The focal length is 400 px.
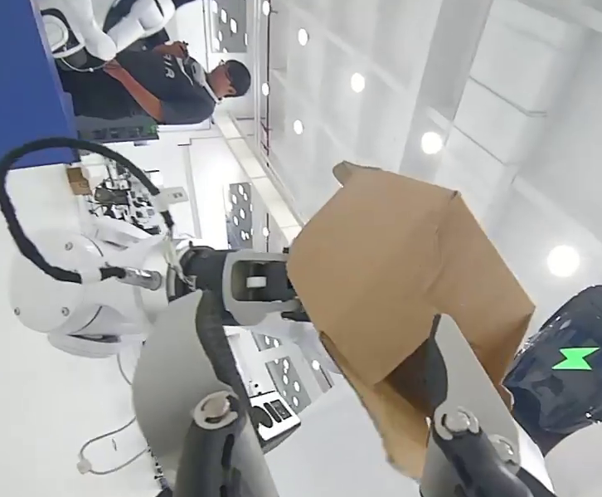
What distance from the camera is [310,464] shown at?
0.384 m

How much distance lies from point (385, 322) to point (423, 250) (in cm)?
3.3

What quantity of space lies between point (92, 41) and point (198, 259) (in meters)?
2.173

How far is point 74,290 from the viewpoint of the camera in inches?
11.69

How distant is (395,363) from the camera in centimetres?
15.2

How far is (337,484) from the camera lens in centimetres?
35.9

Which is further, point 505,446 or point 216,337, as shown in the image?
point 216,337

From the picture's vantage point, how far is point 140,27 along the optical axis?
2149 millimetres

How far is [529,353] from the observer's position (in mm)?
509

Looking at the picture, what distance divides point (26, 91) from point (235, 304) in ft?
3.280

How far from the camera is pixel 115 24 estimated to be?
2.139 metres

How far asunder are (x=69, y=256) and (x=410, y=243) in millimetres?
236

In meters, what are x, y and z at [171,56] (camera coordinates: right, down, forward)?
(-0.690, -1.027, 2.476)

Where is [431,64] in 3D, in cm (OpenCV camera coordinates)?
(166.6, -234.5, 532.5)

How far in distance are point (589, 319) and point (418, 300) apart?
0.476 metres

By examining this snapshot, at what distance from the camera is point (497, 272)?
0.172 metres

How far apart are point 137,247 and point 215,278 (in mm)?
64

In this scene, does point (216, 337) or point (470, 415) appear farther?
point (216, 337)

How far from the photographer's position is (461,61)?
5.283 metres

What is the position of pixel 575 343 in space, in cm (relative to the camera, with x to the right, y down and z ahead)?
(37.1, 12.1, 47.5)
